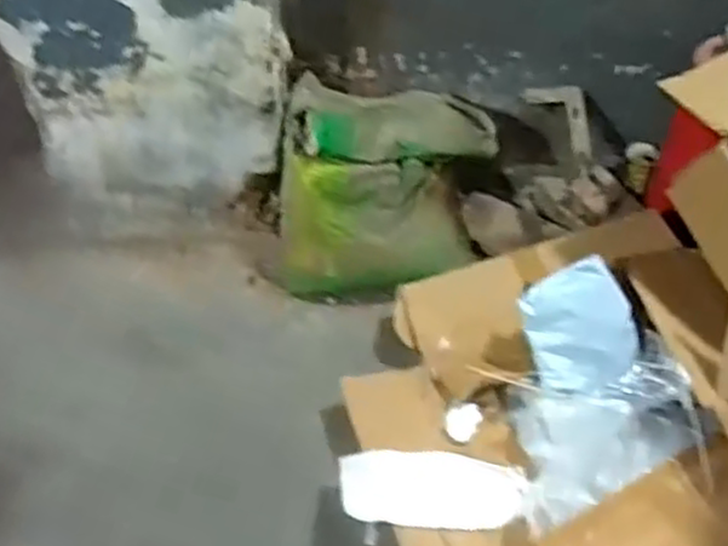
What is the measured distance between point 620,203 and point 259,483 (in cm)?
76.6

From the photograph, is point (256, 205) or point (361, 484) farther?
point (256, 205)

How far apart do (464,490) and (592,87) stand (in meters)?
0.693

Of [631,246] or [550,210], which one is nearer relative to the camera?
[631,246]

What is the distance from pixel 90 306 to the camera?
1420mm

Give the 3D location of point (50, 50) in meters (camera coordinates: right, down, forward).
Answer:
(-0.421, -0.299, 1.119)

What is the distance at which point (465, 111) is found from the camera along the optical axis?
123.7 cm

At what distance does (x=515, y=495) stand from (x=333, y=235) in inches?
18.51

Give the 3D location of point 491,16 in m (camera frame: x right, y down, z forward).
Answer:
(0.194, -0.391, 1.243)

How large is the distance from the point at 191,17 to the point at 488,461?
0.714m

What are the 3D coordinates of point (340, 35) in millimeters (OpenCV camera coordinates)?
(-34, -356, 1233)

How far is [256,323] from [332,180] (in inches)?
9.51

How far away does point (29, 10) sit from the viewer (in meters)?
1.068

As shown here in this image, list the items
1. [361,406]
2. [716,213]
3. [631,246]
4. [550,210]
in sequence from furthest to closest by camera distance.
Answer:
[550,210], [631,246], [361,406], [716,213]

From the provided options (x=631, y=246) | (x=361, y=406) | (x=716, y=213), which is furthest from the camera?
(x=631, y=246)

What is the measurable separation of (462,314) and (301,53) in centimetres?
45.7

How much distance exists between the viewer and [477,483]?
3.506ft

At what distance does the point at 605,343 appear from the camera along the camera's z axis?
110.1cm

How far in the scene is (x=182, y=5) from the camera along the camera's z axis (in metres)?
1.082

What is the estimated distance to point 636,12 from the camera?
1234mm

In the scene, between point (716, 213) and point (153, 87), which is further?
point (153, 87)

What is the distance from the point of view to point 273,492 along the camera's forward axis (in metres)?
1.076

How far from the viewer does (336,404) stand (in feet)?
3.906
